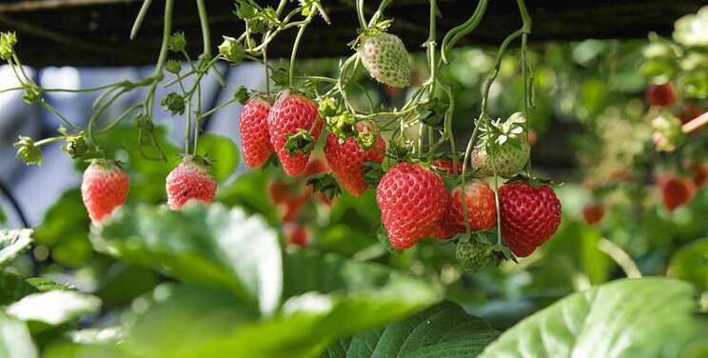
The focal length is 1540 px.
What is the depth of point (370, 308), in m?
0.50
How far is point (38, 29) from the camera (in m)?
0.99
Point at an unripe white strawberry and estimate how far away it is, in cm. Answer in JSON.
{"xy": [501, 159], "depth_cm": 74.4}
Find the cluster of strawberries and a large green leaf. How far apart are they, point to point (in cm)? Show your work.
Cluster of strawberries: pixel (407, 180), depth ~ 72.1 cm
Large green leaf: pixel (200, 247), depth ~ 52.2 cm
Difference across the image ~ 8.0 cm
Depth difference = 72.1 - 52.2 = 19.9 cm
Distance = sqrt(difference across the image**2 + depth difference**2) = sqrt(8.0**2 + 19.9**2) = 21.4 cm
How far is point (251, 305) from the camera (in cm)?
51.5
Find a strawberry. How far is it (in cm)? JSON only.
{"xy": [410, 203], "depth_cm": 71.3}
